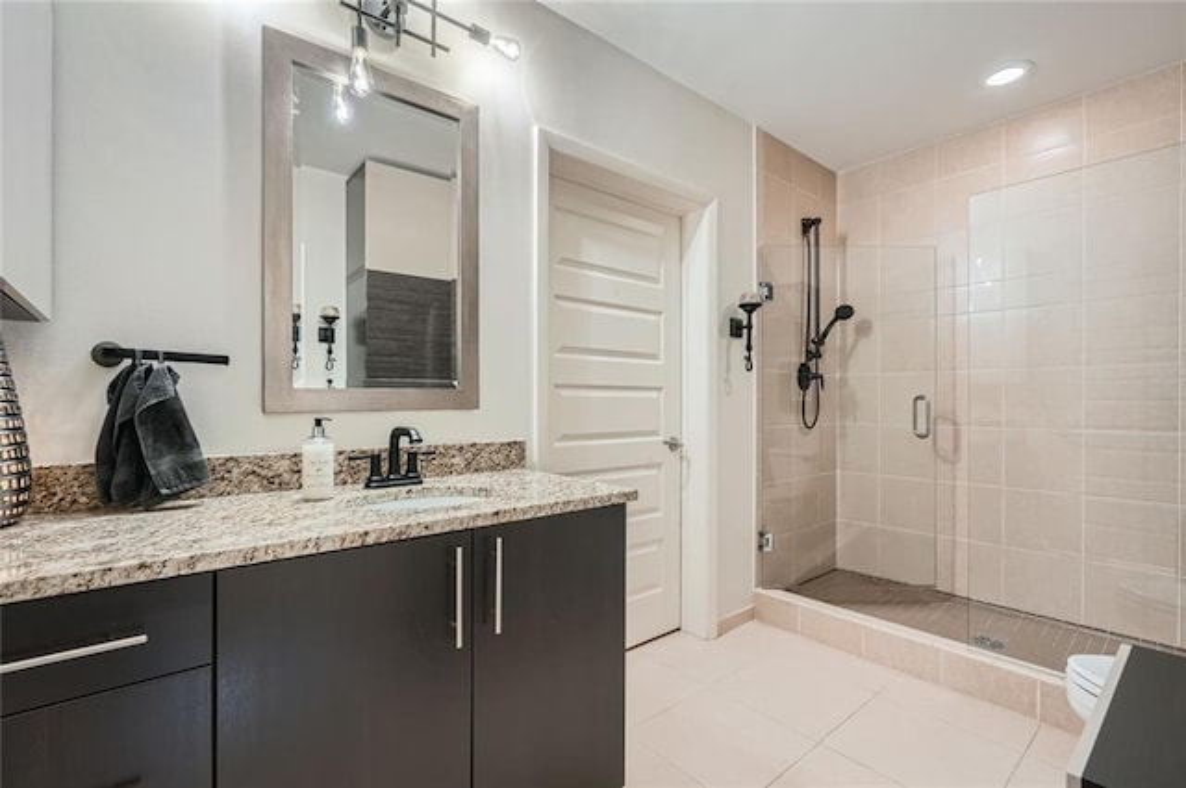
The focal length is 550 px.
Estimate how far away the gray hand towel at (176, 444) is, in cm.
126.3
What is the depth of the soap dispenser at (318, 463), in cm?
139.6
